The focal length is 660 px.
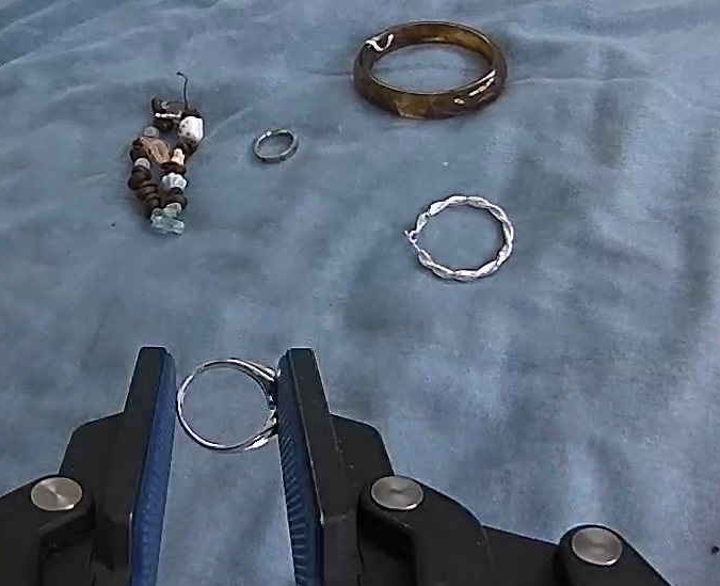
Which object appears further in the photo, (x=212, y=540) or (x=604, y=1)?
(x=604, y=1)

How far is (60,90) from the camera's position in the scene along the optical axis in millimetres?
367

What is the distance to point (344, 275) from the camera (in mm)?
258

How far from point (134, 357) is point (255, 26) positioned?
21.4 cm

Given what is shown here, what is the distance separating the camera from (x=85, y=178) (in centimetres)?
32.2

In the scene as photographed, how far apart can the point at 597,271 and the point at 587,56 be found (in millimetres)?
127

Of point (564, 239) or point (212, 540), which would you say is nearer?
point (212, 540)

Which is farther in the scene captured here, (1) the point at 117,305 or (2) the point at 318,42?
(2) the point at 318,42

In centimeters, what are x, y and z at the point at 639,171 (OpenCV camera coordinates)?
(11.8, -4.6, 25.3)

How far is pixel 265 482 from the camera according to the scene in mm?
217

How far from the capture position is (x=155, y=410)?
98 mm

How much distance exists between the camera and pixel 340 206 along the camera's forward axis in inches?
10.89

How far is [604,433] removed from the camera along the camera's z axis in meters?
0.203

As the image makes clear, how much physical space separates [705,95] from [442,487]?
216mm

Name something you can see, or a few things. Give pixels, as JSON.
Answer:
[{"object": "brown bangle", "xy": [430, 82]}, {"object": "small band", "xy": [275, 146]}, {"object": "small silver ring", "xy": [224, 411]}]

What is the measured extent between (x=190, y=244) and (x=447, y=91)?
137 mm

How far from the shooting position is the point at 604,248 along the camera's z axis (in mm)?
239

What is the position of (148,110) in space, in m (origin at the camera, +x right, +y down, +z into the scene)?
(-0.116, -0.100, 0.340)
